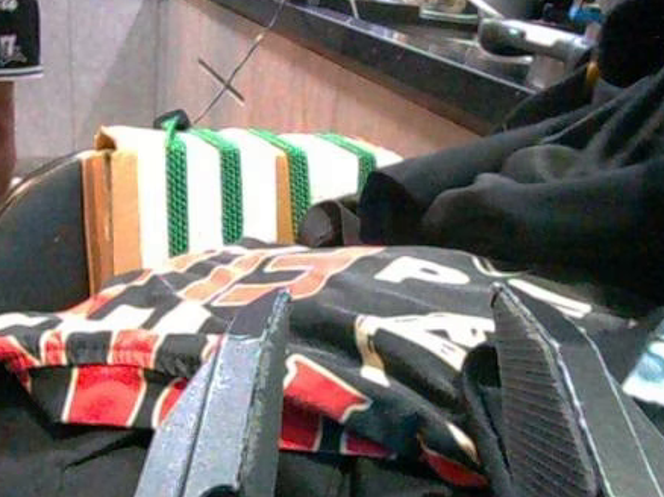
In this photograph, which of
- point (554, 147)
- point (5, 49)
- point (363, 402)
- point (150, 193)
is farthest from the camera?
point (5, 49)

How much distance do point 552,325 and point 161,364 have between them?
0.456 ft

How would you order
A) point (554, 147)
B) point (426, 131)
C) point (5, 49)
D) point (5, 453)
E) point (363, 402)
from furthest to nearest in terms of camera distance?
point (5, 49), point (426, 131), point (554, 147), point (5, 453), point (363, 402)

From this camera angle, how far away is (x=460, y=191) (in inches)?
10.27

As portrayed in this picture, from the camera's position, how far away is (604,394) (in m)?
0.082

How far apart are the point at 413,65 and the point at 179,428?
0.695 metres

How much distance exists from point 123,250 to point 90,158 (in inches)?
3.24

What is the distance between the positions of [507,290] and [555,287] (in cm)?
11.8

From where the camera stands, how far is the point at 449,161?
0.941 feet

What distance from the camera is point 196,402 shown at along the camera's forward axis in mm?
81

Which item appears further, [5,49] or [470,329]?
[5,49]

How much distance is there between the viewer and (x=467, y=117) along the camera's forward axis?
25.28 inches

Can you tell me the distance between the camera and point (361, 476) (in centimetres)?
17.8

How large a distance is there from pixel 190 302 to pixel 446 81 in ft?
1.624

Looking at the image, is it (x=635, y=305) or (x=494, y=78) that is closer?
(x=635, y=305)

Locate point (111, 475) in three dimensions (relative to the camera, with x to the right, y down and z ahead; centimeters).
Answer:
(-7.0, 7.2, 19.6)

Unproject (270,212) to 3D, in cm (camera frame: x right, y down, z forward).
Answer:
(-4.3, -2.6, 43.8)

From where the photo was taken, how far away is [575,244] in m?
0.227

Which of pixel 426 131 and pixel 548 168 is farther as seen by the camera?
pixel 426 131

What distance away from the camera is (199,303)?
0.810 feet

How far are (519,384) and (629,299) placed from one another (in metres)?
0.140

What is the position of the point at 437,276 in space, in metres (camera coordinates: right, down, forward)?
(0.040, 0.010, 0.236)

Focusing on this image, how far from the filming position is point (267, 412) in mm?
85
